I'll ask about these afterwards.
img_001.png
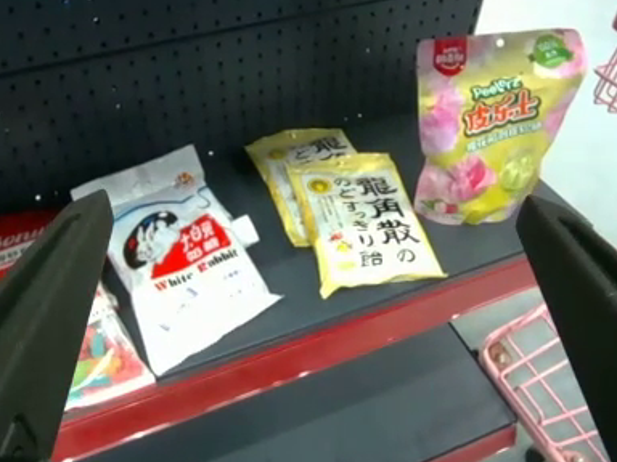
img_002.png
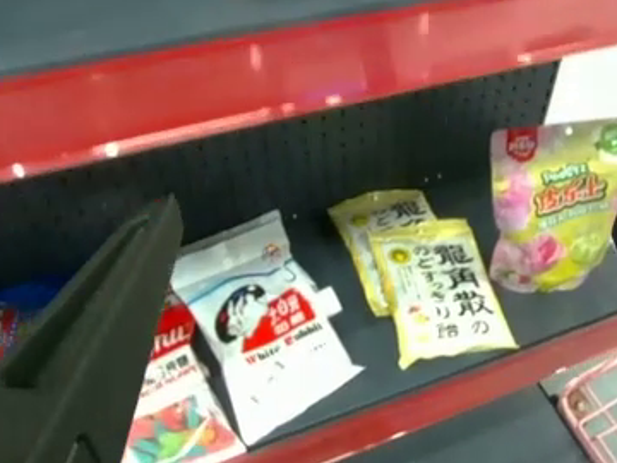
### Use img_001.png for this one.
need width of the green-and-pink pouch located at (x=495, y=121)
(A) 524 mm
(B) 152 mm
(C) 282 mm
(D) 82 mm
B

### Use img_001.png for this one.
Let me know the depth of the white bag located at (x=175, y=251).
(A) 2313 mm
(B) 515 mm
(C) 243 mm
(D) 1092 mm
B

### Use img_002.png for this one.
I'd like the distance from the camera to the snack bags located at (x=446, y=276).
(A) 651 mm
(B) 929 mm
A

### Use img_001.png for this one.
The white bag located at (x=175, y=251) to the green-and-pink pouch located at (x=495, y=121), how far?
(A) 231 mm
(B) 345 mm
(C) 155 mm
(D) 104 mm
B

